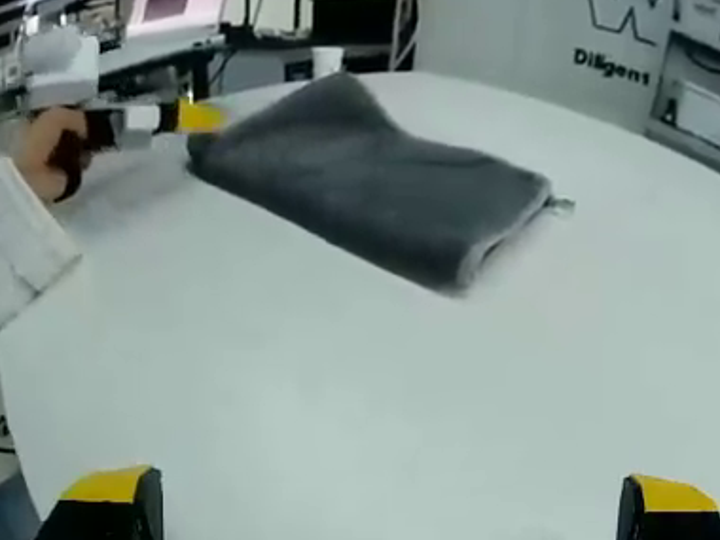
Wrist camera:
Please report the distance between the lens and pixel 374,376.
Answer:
0.207m.
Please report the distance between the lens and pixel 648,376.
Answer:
0.204m.
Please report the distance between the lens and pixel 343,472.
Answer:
0.156m.
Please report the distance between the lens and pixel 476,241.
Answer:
0.281m.
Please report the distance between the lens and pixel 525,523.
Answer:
0.132m.
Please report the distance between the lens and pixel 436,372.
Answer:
0.210m.
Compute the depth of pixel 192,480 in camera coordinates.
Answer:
0.145m.
